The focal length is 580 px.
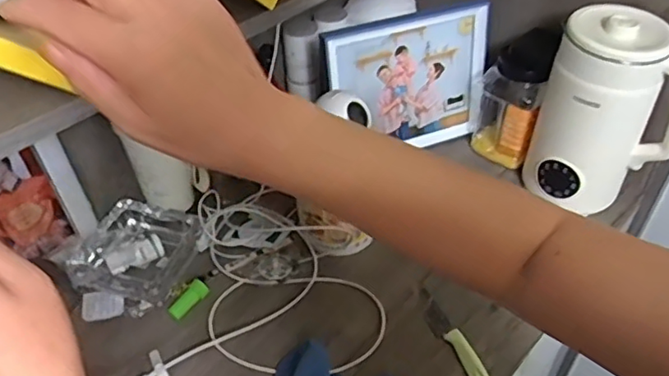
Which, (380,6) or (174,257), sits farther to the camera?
(380,6)

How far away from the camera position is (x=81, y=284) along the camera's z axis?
2.505 feet

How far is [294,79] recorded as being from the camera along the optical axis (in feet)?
3.248

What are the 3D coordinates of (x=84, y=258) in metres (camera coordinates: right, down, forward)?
(-0.317, 0.090, 0.754)

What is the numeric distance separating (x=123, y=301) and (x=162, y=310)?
0.184 ft

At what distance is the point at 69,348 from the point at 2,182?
54.0 centimetres

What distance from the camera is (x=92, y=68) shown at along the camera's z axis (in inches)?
11.51

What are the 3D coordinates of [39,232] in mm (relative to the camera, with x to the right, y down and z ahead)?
(-388, 60, 785)

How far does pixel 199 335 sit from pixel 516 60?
23.06 inches

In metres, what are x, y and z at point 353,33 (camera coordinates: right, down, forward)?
(0.029, -0.223, 0.842)

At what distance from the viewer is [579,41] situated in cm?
71.7

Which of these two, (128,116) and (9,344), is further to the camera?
(128,116)

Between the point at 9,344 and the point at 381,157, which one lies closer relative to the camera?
the point at 9,344

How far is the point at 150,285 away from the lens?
76.7 centimetres

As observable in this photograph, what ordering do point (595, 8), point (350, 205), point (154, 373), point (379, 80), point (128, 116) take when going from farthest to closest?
point (379, 80), point (595, 8), point (154, 373), point (350, 205), point (128, 116)

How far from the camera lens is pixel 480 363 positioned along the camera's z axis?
2.209 feet

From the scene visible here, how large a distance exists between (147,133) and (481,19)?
0.734 metres

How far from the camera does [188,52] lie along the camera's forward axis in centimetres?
28.8

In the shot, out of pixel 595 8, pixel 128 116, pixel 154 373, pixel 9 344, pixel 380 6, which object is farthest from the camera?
pixel 380 6

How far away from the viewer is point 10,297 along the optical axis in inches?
10.03

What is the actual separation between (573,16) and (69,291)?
75.3 cm

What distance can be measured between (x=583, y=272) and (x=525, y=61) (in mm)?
566

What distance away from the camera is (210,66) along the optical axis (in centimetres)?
29.7
